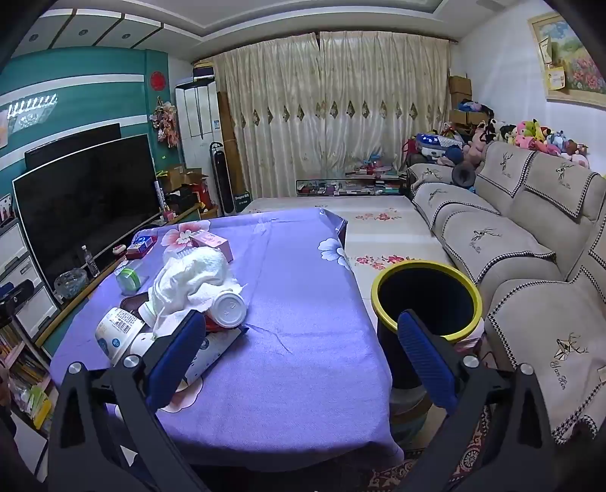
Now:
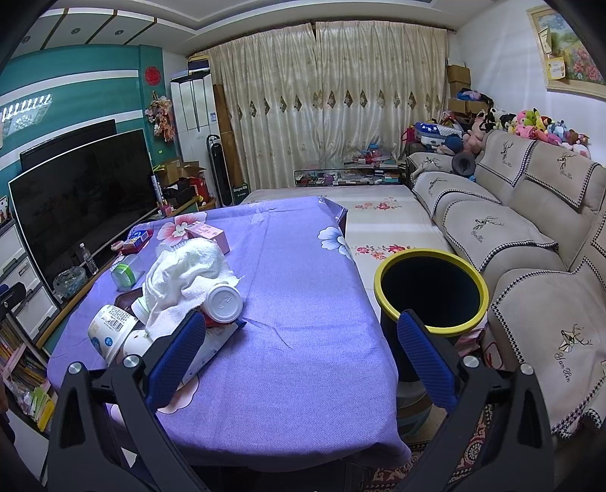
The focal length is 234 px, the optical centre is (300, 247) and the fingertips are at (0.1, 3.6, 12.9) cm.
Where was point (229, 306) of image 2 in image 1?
[234, 312]
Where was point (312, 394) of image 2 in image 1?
[310, 395]
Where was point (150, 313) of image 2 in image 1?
[157, 316]
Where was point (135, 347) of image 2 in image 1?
[140, 349]
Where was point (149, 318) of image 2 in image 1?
[156, 321]
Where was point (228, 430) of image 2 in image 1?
[230, 428]
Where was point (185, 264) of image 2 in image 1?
[192, 271]
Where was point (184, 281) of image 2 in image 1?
[190, 288]
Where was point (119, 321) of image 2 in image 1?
[126, 323]
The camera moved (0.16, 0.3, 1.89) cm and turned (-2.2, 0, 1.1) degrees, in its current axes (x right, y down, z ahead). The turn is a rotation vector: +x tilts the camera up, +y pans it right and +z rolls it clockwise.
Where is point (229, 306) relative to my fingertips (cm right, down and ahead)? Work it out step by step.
Match in image 1: (234, 312)
Lens distortion: small
Without the rotation = (234, 312) rotated by (2.2, 0, -1.1) degrees = (236, 304)
Disparity in x = 236 - 229 = 7 px, too small to triangulate
Depth by eye ≈ 25.5 cm
Right of the camera ≈ -8.2 cm
Down from the camera ≈ 6.8 cm
Offset = (right, down, depth) - fingertips = (-8.2, 6.8, 25.5) - (0.1, 3.6, 12.9) = (-8.3, 3.2, 12.6) cm
Would the fingertips close on that exact spot? no
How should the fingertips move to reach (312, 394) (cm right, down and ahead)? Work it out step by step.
Match in image 1: (310, 395)
Lens distortion: too large to triangulate
Depth by eye ≈ 20.5 cm
Right of the camera ≈ 1.2 cm
Down from the camera ≈ 15.1 cm
Offset = (right, down, depth) - fingertips = (1.2, 15.1, 20.5) - (0.1, 3.6, 12.9) = (1.1, 11.5, 7.6) cm
Would the fingertips close on that exact spot? no
